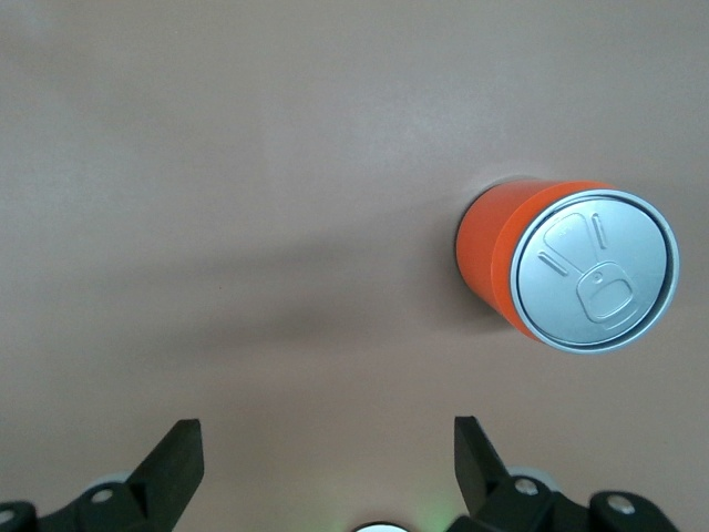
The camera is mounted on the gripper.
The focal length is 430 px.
For this photo, is the orange can near [564, 267] or the point at [140, 310] closer to the camera?
Going with the orange can near [564, 267].
Find the depth of the point at [192, 70]. Roughly is fine.
Approximately 57 cm.
For the log: distance between the orange can near [564, 267] and the point at [298, 458]? Roughly is fine.
approx 51 cm
